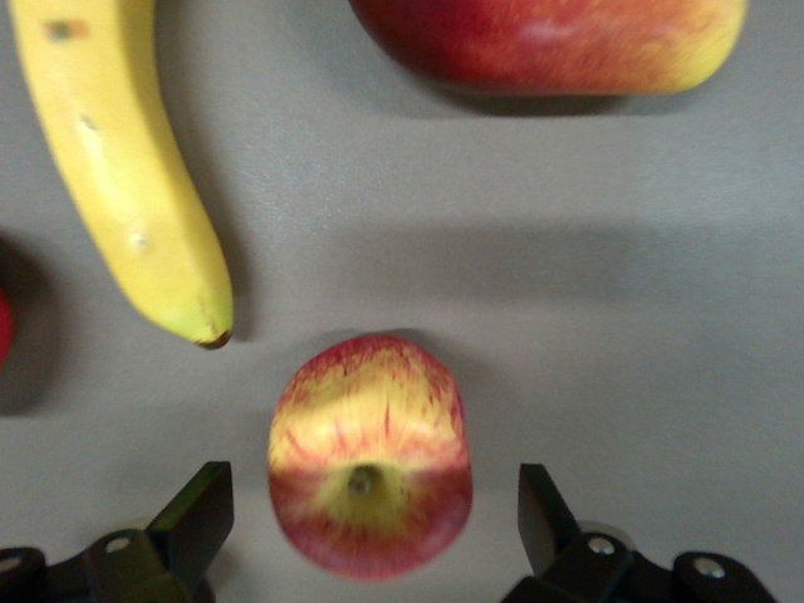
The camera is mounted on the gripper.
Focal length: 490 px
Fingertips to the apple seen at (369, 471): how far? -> 0.025 metres.
